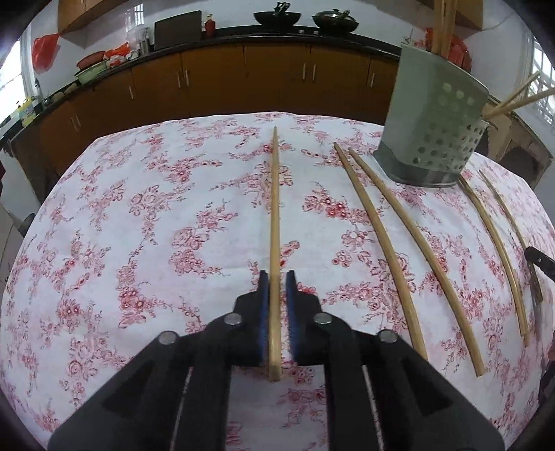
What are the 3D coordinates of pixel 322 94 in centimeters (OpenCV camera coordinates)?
(28.3, -82.2, 112.4)

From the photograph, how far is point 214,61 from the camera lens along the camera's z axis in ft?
3.029

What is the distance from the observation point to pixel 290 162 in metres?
0.211

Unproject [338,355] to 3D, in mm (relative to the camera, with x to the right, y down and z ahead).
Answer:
(21, 43, 60)

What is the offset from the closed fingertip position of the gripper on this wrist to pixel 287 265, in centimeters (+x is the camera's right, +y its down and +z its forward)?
(0.7, -0.9, 0.8)

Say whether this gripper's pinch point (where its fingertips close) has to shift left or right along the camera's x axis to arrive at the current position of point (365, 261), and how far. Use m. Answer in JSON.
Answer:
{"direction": "right", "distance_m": 0.063}

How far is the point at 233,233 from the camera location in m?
0.153

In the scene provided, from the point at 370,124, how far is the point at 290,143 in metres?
0.160

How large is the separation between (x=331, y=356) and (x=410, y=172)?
0.209 metres

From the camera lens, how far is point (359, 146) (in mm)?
244

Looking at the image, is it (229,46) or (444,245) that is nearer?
(444,245)

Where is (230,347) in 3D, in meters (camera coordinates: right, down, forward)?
(-0.017, 0.044, 0.067)

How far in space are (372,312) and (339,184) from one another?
0.396 ft

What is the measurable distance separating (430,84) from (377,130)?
0.170m

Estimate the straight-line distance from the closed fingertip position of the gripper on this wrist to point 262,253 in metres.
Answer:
0.023

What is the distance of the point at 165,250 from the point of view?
0.141 meters

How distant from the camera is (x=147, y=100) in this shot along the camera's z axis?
40.92 inches

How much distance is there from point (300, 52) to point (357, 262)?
4.188 ft

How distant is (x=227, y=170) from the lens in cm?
20.1

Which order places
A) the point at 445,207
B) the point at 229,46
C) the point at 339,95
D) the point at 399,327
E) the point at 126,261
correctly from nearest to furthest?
1. the point at 399,327
2. the point at 126,261
3. the point at 445,207
4. the point at 229,46
5. the point at 339,95

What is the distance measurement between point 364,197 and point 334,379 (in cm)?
15.8

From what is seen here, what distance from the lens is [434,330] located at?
0.105 m

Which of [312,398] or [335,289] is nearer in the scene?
[312,398]

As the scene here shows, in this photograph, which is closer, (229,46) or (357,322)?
(357,322)

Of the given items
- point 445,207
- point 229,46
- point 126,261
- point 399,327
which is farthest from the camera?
point 229,46

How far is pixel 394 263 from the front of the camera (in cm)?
13.6

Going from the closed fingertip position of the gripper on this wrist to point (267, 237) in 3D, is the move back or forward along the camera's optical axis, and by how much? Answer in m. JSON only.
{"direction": "forward", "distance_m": 0.021}
